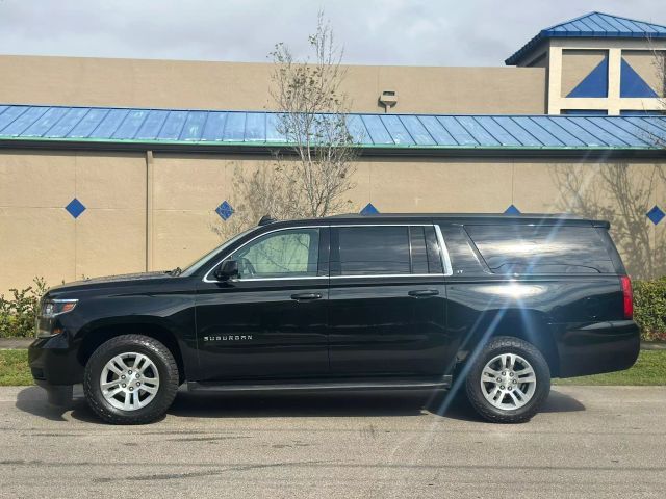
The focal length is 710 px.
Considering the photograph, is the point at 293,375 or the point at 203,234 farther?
the point at 203,234

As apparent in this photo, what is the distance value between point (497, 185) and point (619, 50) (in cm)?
1591

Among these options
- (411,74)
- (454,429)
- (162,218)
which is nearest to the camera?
(454,429)

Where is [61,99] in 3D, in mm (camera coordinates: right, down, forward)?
(-9116, -5056, 23766)

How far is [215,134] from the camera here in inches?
580

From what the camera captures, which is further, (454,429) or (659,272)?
(659,272)

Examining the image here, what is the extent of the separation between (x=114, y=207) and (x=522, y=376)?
978cm

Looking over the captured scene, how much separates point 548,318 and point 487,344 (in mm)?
658

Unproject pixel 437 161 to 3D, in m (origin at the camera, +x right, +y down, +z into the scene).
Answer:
(2.17, -1.82, 14.66)

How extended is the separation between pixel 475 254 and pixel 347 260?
4.23ft

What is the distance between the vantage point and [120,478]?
5195 mm

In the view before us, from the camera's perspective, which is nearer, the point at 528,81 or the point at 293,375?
the point at 293,375

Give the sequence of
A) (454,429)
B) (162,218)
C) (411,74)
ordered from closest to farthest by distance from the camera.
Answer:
1. (454,429)
2. (162,218)
3. (411,74)

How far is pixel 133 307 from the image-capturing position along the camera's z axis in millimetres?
6707

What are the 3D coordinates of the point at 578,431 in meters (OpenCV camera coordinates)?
(2.31, 1.72, 6.66)

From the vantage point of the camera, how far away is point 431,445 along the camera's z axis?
20.2 feet

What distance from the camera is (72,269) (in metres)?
14.1

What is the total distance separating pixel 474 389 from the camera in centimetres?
690

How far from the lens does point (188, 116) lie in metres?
16.1

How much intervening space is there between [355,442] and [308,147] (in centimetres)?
801

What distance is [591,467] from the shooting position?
18.2 feet

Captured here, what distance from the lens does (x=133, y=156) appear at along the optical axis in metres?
14.2

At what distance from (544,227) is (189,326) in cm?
368
